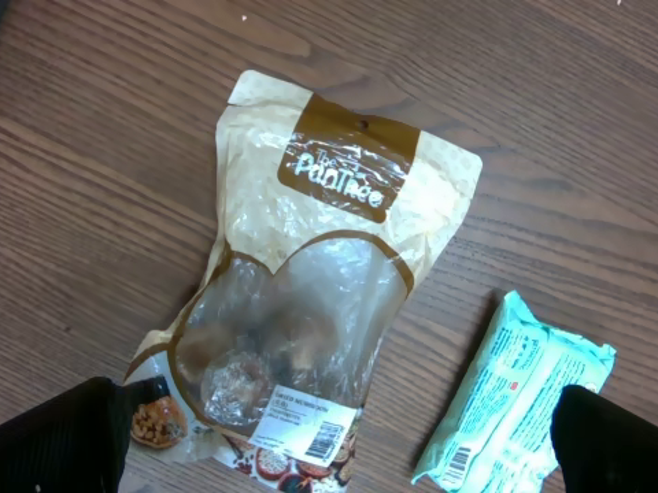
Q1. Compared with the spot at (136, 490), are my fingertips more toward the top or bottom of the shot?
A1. The fingertips are nearer the top of the shot than the spot at (136, 490).

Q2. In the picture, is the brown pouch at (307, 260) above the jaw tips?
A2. Yes.

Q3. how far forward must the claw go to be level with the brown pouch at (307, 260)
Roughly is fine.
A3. 15cm ahead.

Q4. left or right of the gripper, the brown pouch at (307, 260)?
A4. Left.

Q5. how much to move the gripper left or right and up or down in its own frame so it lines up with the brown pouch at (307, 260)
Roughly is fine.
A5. It's 2cm left and 4cm down in the gripper's frame.

